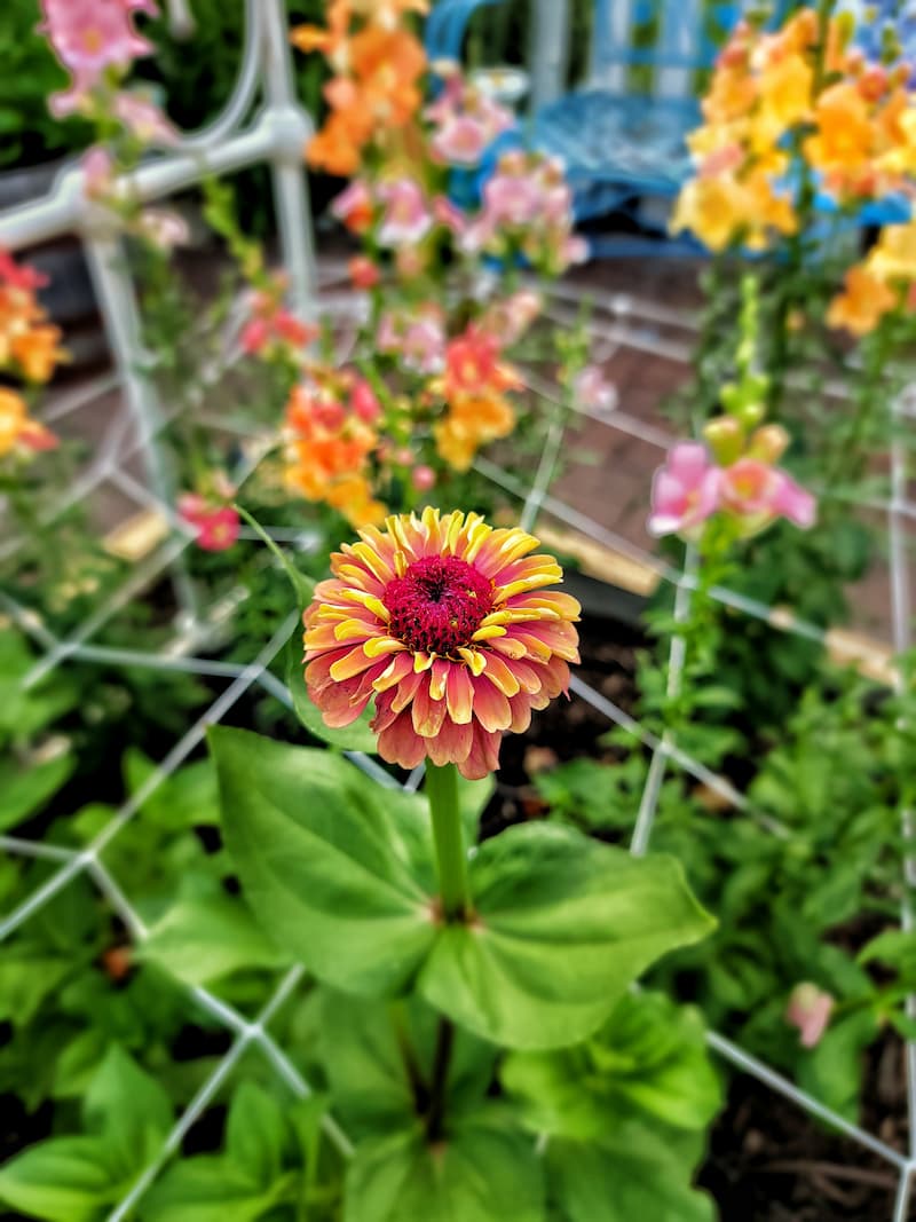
Q1. What's the length of the vector from the flower stem at (449,838) to the pink snapdragon at (728,486)?
A1. about 21.2 centimeters

Q2. Please tell me the depth of the surface at (391,669) as seen from the camera.
A2. about 24.8 centimeters

Q3. How far is the pink snapdragon at (728,486) from me, looking through this camera?
A3. about 47.8 centimeters

Q4. How far is the surface at (464,974) from the surface at (391,669)?
A4. about 13.1 centimeters

